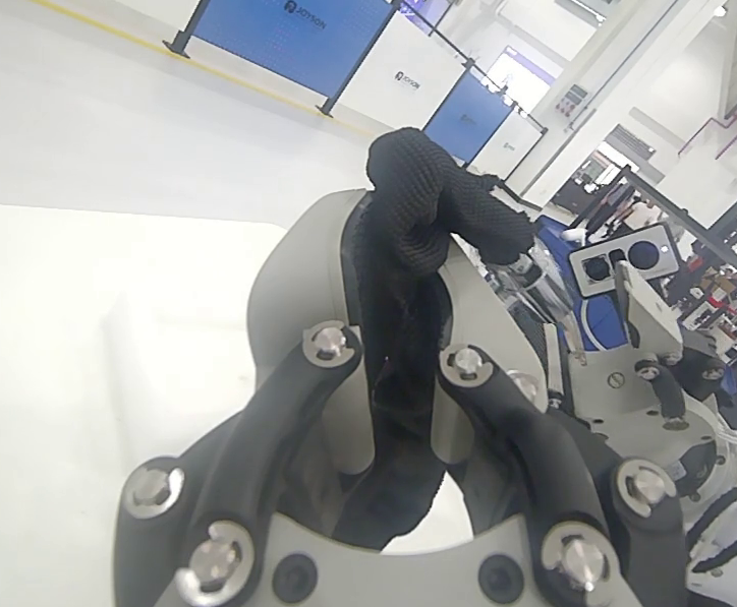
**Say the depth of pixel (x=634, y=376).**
0.23 metres

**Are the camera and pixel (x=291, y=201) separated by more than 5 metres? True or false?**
False

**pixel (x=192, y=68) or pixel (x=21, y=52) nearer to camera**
Pixel (x=21, y=52)

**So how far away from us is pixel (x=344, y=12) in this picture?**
3.57 metres

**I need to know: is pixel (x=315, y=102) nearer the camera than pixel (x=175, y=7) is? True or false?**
False

